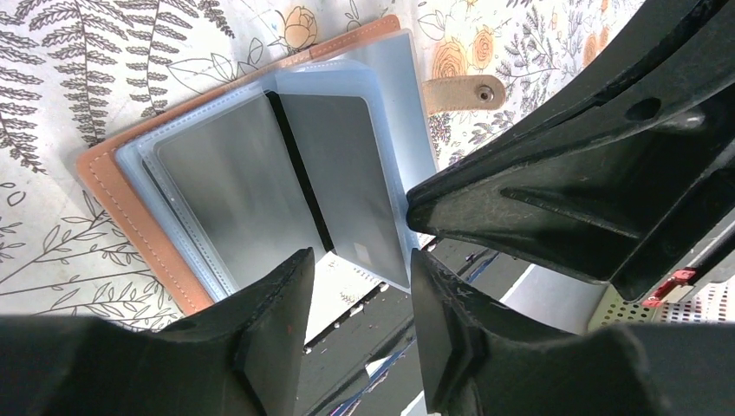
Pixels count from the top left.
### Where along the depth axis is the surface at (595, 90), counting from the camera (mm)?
Somewhere near 121 mm.

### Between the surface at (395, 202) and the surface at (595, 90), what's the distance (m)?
Around 0.075 m, point to point.

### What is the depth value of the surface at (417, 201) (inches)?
The surface at (417, 201) sits about 5.3 in away.

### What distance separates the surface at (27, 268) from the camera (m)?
Maybe 0.119 m.

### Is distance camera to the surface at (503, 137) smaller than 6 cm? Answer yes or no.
no

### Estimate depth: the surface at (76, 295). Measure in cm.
I'd estimate 13.0 cm.

